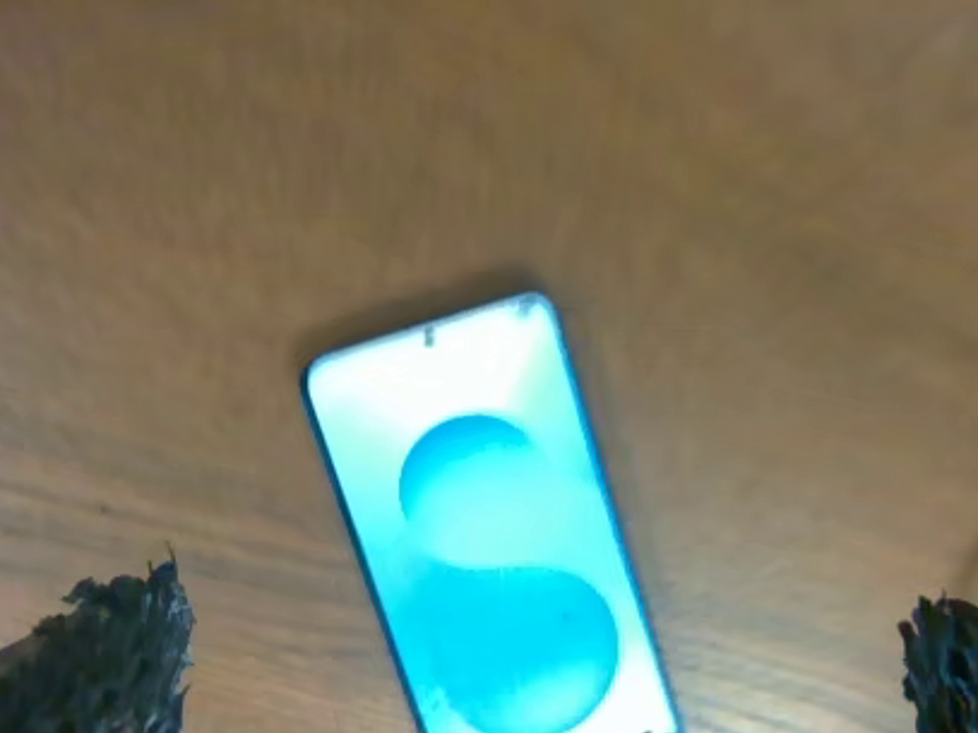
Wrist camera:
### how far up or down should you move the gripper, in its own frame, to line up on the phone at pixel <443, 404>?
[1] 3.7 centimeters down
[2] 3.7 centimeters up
[1]

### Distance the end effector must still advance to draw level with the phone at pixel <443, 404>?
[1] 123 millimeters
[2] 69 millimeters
[1]

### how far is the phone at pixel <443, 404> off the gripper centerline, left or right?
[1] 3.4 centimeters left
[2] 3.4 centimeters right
[1]

